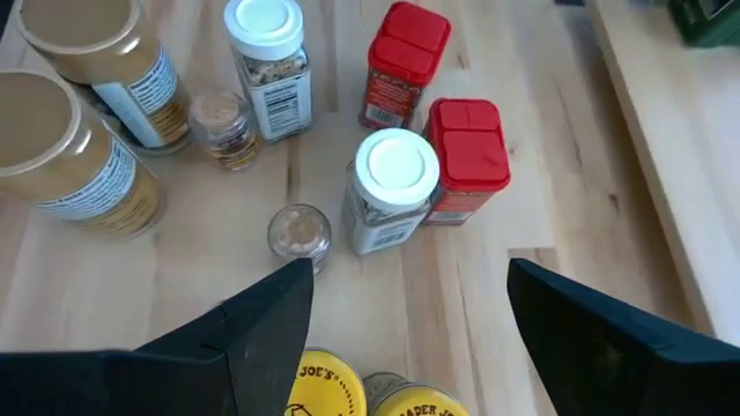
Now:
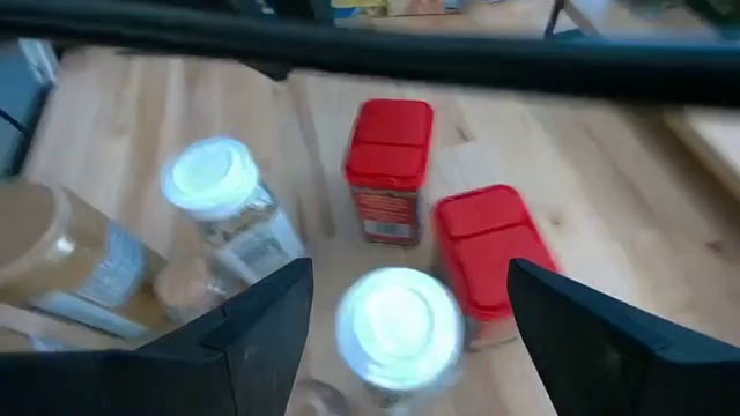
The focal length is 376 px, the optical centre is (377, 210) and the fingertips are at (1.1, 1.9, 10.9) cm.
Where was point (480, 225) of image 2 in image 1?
[464, 124]
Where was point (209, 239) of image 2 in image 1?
[250, 78]
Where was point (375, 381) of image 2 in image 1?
[373, 194]
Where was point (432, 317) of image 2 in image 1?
[424, 166]
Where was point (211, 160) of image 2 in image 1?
[271, 9]
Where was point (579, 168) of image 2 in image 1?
[542, 116]
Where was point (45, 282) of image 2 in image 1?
[107, 66]
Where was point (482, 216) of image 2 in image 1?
[468, 118]
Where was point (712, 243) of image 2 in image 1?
[613, 195]
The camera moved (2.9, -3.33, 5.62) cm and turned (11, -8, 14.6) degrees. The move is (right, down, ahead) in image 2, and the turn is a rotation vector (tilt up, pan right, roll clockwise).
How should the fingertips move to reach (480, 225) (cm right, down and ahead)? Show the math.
In image 1: (464, 124)
Lens distortion: small
With the camera's turn undone = (464, 124) rotated by (-11, 8, -14.6) degrees = (501, 169)
Parallax in y = 169 - 225 = -56 px
Pixels from centre = 169 - 210 = -41 px
Depth = (focal length × move down - pixels from centre × move ahead) / parallax = (376 × (-3.33) - (-41) × 5.62) / (-56) = (-1252.08 - (-230.42)) / (-56) = -1021.66 / (-56) = 18.2 cm
Right of the camera = (x - centre x) × depth / focal length = (480 - 377) × 18.2 / 376 = 5.0 cm
Down from the camera = (y - centre y) × depth / focal length = (225 - 210) × 18.2 / 376 = 0.7 cm
From the fingertips = (right, down, depth) - fingertips = (5.0, 0.7, 18.2) - (1.1, 1.9, 10.9) = (3.9, -1.2, 7.3) cm
Would closing now pinch that exact spot? no
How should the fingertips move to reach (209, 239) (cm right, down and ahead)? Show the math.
In image 1: (250, 78)
Lens distortion: small
With the camera's turn undone = (250, 78) rotated by (-11, 8, -14.6) degrees = (292, 184)
Parallax in x = 292 - 209 = 83 px
Pixels from centre = 292 - 377 = -85 px
Depth = (focal length × move right - pixels from centre × move ahead) / parallax = (376 × 2.9 - (-85) × 5.62) / 83 = (1090.4 - (-477.7)) / 83 = 1568.1 / 83 = 18.9 cm
Right of the camera = (x - centre x) × depth / focal length = (209 - 377) × 18.9 / 376 = -8.4 cm
Down from the camera = (y - centre y) × depth / focal length = (239 - 210) × 18.9 / 376 = 1.5 cm
From the fingertips = (right, down, depth) - fingertips = (-8.4, 1.5, 18.9) - (1.1, 1.9, 10.9) = (-9.5, -0.4, 8.0) cm
Would closing now pinch that exact spot? no
